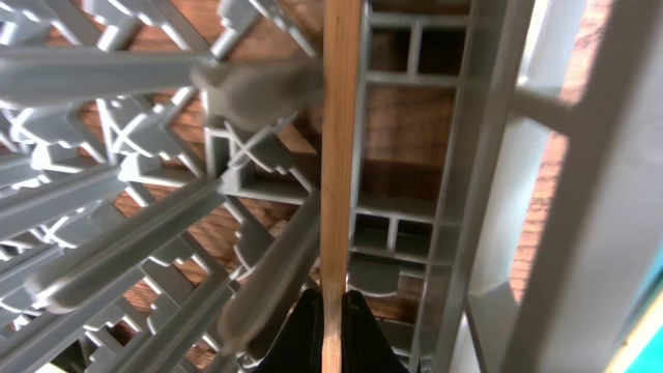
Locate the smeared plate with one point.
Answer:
Not found
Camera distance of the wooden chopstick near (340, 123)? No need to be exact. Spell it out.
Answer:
Eight centimetres
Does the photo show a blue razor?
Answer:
No
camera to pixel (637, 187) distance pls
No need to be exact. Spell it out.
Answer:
Four centimetres
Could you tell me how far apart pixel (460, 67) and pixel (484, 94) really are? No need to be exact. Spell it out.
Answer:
Three centimetres
